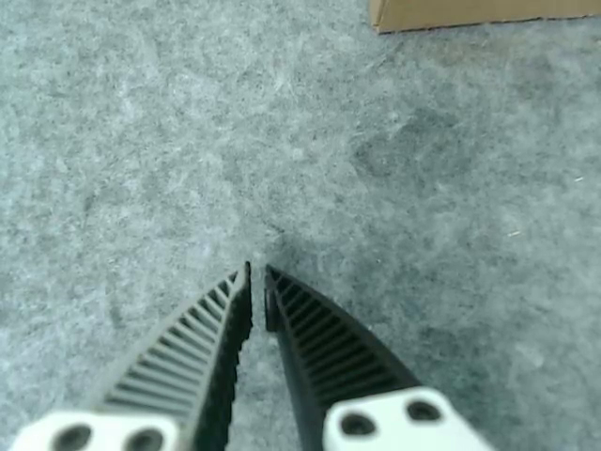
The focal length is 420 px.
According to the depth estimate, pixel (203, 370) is 9.1 centimeters from the camera.
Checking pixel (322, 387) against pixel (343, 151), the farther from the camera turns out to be pixel (343, 151).
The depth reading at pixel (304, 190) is 18.2 centimeters.
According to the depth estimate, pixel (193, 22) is 20.0 centimeters from the camera.
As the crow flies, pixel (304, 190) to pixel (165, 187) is 6.1 centimeters.
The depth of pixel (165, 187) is 18.5 centimeters.
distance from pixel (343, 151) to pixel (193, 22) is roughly 9.5 centimeters
